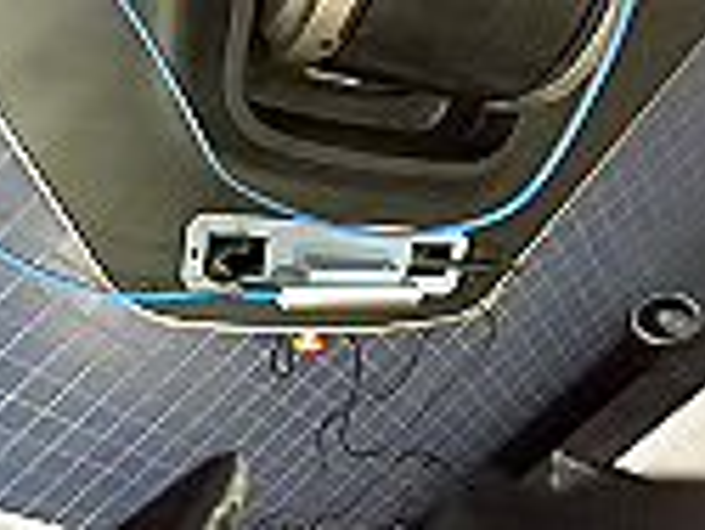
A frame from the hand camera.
Query: What's the camera depth reading for the big dark plate at pixel (126, 126)? [inches] Format: JSON
Result: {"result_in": 10.6}
Query: The pale grey plug box at pixel (324, 262) is how far from the camera? [inches] Format: JSON
Result: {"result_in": 13.6}
Query: Looking at this photo, what's the depth of the small silver tube at pixel (352, 296)? [inches] Format: JSON
Result: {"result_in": 13.3}
Query: From where the camera stands, is the spot at (690, 76) or the spot at (431, 70) closer? Format: JSON
Result: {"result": "spot at (431, 70)"}
